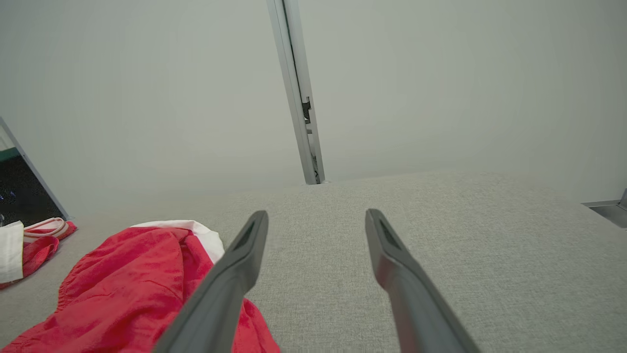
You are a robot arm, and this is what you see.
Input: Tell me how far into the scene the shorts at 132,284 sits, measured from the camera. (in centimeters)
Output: From the lens, the shorts at 132,284 is about 21.8 centimeters away.
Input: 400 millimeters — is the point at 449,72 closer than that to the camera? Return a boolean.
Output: false
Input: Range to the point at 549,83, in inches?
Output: The depth of the point at 549,83 is 23.5 inches.
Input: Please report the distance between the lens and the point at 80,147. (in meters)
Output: From the lens, the point at 80,147 is about 0.764 meters away.
